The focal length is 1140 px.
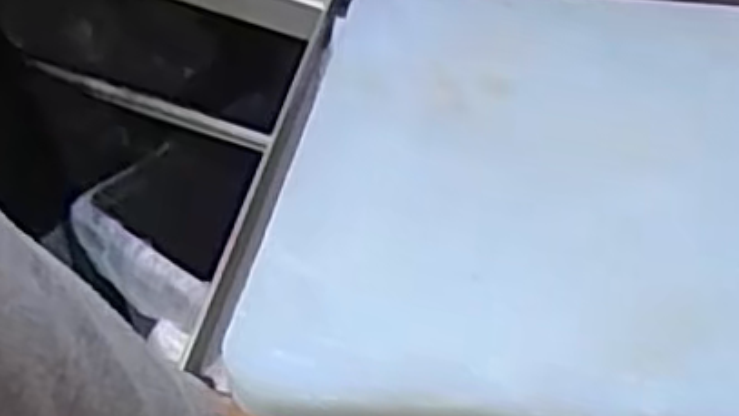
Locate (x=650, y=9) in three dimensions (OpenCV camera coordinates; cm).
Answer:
(20.4, -14.4, 80.9)

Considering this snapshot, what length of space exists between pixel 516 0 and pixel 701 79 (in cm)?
16.9

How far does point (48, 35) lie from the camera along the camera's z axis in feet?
4.29

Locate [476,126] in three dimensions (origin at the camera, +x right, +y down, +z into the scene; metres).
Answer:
(0.070, -0.053, 0.742)

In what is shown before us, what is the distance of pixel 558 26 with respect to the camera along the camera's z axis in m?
0.81

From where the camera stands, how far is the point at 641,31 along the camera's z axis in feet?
2.61

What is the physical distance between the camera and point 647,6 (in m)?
0.81

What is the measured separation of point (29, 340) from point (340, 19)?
0.61m

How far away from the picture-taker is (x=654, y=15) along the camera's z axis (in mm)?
806

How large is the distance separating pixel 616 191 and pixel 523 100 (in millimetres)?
111

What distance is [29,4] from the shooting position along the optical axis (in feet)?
4.39

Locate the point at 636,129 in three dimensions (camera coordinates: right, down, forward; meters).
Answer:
(0.169, -0.050, 0.708)

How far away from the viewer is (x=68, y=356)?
27.6 cm

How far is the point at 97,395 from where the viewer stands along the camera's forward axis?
28.3 centimetres

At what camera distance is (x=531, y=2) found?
2.752 feet
